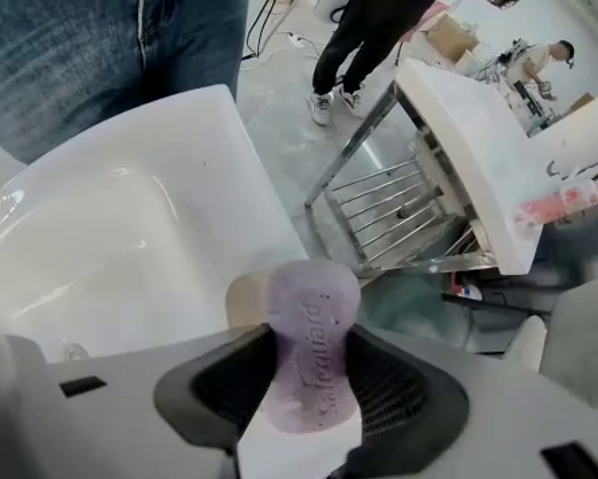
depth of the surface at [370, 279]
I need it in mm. 759 millimetres
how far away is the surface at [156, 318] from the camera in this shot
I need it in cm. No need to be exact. 15 centimetres
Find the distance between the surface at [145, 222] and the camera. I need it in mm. 156 millimetres
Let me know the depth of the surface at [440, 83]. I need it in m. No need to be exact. 0.28 metres
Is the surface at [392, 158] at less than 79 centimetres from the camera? no
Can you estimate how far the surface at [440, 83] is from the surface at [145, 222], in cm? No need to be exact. 53 centimetres
